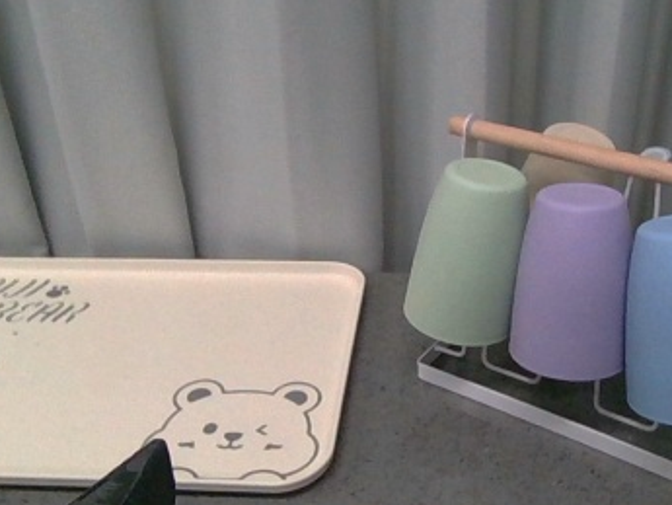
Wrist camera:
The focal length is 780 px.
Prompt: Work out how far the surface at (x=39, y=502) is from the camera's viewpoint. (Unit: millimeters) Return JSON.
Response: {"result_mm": 489}

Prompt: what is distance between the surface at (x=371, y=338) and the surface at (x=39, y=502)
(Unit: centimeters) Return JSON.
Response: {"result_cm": 26.1}

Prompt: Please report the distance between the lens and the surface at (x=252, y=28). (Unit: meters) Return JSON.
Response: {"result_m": 0.618}

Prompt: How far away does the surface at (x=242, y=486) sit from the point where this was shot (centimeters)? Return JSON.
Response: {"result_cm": 47.7}

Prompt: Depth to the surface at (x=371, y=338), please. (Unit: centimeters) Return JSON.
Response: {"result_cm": 61.8}

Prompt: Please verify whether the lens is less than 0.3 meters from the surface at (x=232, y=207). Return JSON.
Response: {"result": false}

